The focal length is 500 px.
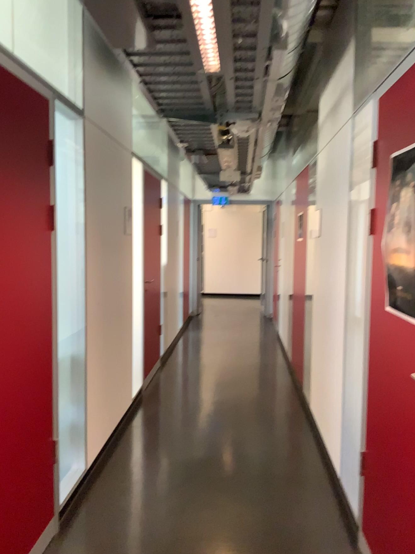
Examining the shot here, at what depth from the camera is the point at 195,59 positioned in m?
2.17

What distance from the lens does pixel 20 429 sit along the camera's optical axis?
2085 millimetres

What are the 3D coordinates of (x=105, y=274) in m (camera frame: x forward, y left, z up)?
(3.44, 0.70, 0.02)

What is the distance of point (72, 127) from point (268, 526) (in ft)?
7.62

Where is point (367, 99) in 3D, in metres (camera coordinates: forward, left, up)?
(2.61, -0.83, 0.92)

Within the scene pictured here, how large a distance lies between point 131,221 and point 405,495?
2.95 m

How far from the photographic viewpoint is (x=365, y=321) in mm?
2363

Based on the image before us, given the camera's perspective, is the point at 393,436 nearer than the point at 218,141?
Yes

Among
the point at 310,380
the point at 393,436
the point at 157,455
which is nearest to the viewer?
the point at 393,436

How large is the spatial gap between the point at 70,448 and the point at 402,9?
3434mm

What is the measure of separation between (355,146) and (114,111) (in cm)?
176

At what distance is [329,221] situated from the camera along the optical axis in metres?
3.28

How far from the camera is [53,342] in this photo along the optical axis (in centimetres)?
243

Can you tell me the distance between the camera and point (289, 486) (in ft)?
9.76

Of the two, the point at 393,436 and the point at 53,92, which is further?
the point at 53,92

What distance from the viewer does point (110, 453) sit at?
3.40m

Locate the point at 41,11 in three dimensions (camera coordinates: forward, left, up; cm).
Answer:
(282, 92, 147)

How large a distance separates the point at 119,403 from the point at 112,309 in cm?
81

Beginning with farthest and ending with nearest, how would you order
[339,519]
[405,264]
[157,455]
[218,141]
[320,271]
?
[218,141], [320,271], [157,455], [339,519], [405,264]

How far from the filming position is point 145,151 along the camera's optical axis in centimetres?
481

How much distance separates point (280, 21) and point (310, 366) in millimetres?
2969

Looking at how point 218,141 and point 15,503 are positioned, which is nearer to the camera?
point 15,503

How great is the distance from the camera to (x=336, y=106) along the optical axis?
3.20m
